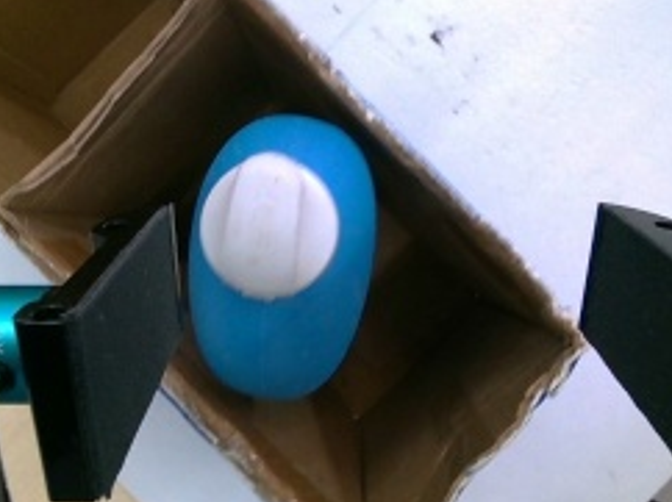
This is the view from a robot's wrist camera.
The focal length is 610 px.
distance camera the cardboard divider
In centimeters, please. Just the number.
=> 19.4
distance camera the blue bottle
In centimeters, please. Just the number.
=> 13.7
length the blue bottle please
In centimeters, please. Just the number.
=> 8.2
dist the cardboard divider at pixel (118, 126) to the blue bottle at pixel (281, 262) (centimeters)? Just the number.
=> 9.1
